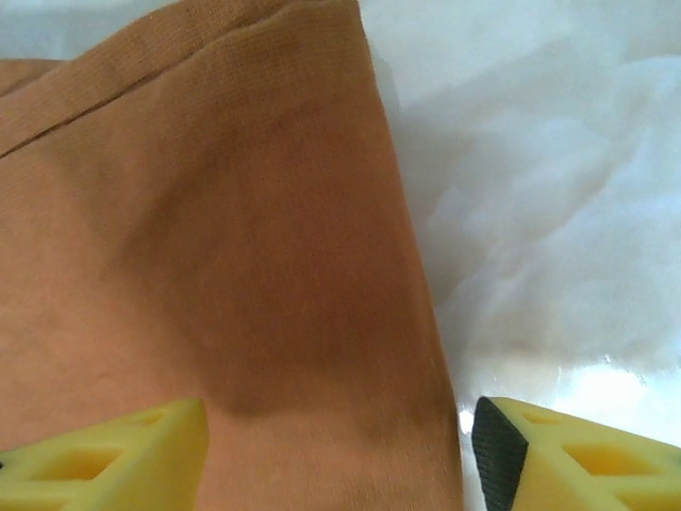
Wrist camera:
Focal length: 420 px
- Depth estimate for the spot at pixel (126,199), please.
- 0.106 metres
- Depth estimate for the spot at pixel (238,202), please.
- 0.102 metres
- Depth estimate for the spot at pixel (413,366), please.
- 0.103 metres
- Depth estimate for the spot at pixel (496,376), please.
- 0.110 metres
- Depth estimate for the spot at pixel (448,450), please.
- 0.107 metres
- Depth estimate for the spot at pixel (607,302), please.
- 0.100 metres
